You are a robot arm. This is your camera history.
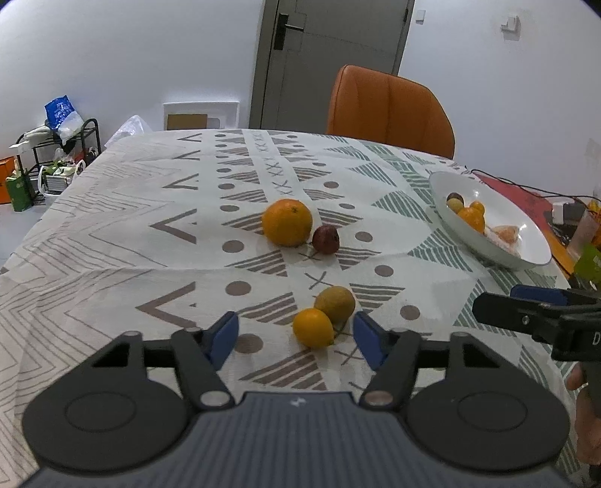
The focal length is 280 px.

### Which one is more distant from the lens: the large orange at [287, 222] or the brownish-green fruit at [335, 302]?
It's the large orange.

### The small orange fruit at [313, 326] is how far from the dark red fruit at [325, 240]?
Straight line: 0.085 m.

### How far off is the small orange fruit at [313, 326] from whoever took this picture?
Depth: 0.162 m.

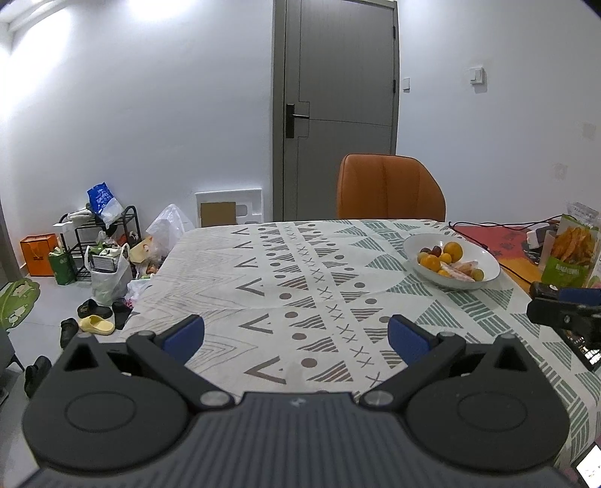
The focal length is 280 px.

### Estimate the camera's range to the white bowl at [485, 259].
0.475 m or so.

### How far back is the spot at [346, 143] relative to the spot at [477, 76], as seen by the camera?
The spot at [346, 143] sits 0.894 m further back.

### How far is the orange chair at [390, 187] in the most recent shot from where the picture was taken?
It's about 1.007 m away.

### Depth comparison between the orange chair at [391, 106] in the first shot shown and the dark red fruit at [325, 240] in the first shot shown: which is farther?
It's the orange chair.

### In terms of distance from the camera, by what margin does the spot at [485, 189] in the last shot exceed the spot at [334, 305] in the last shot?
Around 0.647 m, I think.

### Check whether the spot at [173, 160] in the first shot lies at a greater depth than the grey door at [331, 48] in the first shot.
No

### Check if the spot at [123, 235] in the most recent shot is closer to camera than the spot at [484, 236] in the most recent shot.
No

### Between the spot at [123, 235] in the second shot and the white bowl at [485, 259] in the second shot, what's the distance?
The distance is about 1.975 m.

